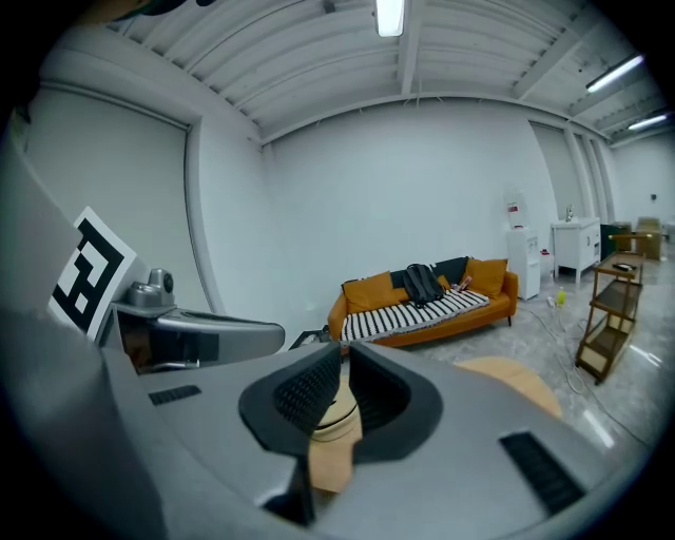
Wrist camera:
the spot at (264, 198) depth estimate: 1.73 m
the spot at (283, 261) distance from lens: 1.90 m
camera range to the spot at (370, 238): 1.75 m
